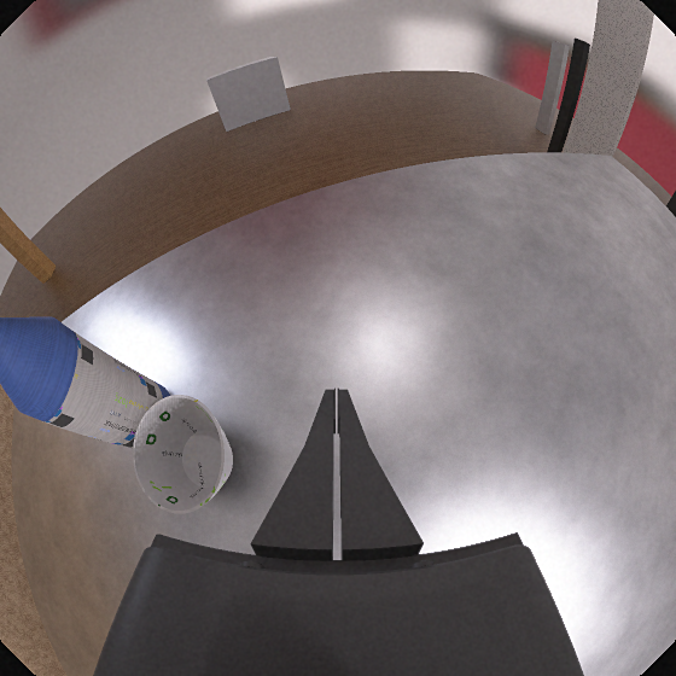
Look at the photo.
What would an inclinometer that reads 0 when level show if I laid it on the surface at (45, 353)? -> 60 degrees
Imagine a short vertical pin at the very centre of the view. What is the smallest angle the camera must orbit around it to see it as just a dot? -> 28 degrees
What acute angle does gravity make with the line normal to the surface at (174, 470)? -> 67 degrees
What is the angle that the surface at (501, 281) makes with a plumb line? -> 90 degrees
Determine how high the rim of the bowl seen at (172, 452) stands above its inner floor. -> 4.2 centimetres
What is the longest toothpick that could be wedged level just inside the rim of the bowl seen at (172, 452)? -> 7.9 centimetres
